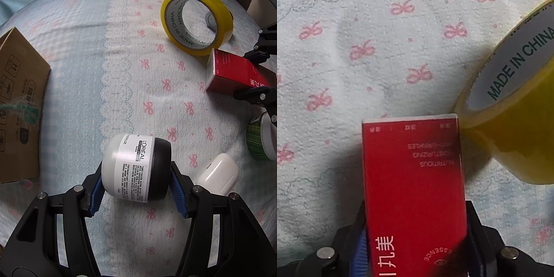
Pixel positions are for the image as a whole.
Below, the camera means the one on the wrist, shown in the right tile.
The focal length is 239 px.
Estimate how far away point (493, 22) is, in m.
0.140
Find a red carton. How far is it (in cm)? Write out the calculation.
Location: (415, 216)
Edges: (367, 232), (466, 224)
Span in the image = sqrt((466 - 367)**2 + (232 - 224)**2) = 99 px
Real span ~ 3.9 cm
Depth = focal length * real span / span in the image = 239 * 3.9 / 99 = 9.4 cm
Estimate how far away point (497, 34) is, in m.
0.141
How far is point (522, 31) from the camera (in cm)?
11.7
